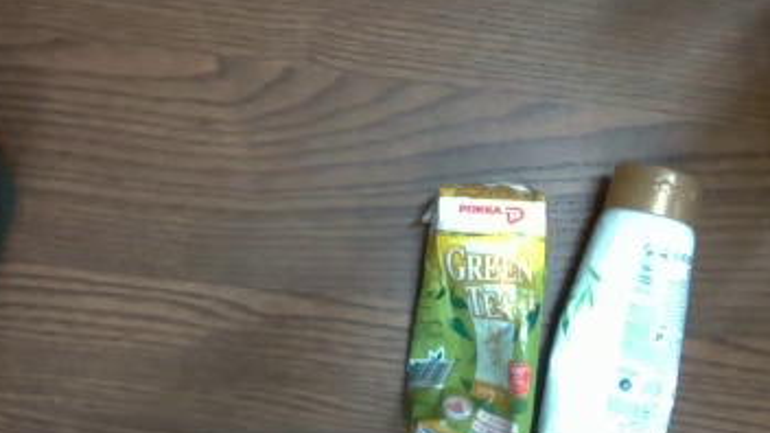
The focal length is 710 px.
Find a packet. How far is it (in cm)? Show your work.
Position in the image: (477, 326)
Opposite edges: (415, 317), (541, 331)
Apparent span = √((541 − 415)² + (331 − 317)²) = 127 px
True span ≈ 6.5 cm
Depth = focal length × true span / apparent span = 710 × 6.5 / 127 = 36.3 cm
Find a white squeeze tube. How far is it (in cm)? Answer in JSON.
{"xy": [617, 340], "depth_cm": 35.1}
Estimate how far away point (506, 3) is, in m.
0.400
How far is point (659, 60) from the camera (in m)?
0.406
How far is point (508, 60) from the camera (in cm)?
39.7
